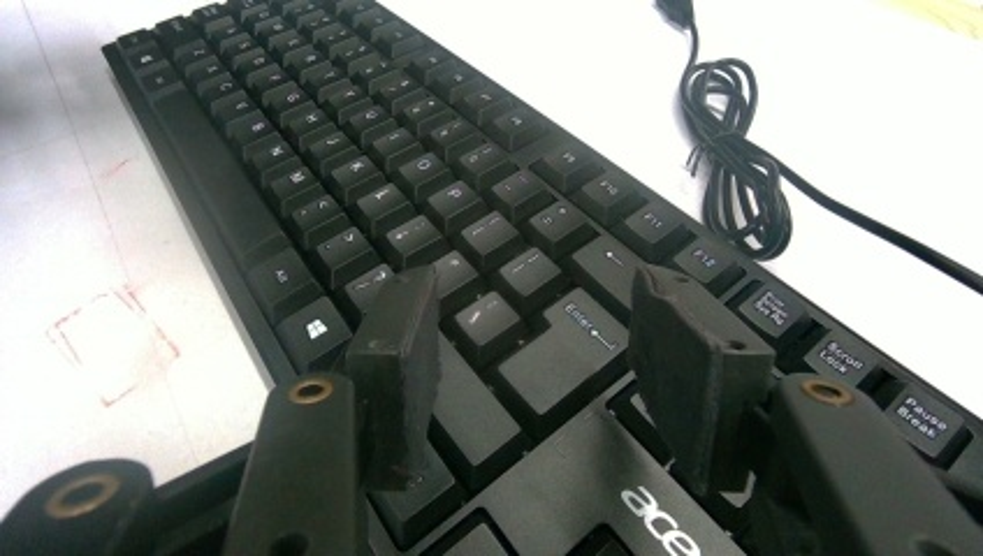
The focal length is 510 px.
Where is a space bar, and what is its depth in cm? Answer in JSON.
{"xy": [253, 237], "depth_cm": 16.0}
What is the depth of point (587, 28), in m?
0.27
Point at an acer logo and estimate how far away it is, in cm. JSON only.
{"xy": [641, 501], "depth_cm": 11.0}
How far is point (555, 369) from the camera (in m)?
0.12
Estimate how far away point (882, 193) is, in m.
0.19
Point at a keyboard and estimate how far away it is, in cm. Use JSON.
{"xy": [362, 165], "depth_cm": 17.6}
